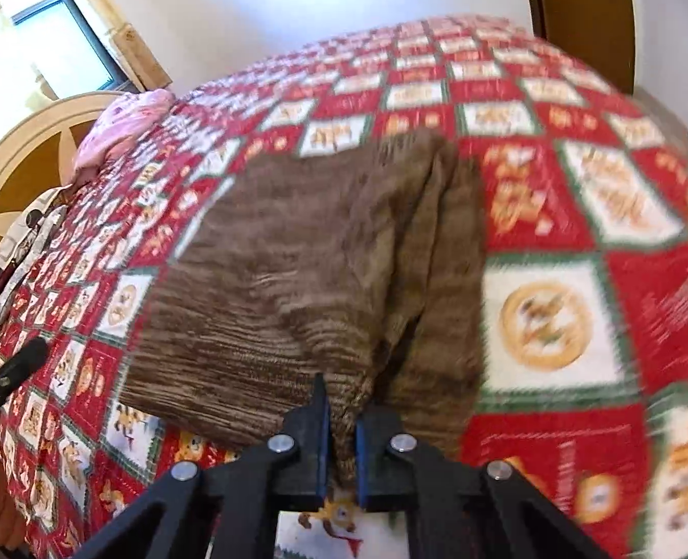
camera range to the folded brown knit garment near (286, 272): 17 cm
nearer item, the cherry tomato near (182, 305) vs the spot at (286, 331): Not found
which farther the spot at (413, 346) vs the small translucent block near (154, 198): No small translucent block in view
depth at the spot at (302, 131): 37 cm
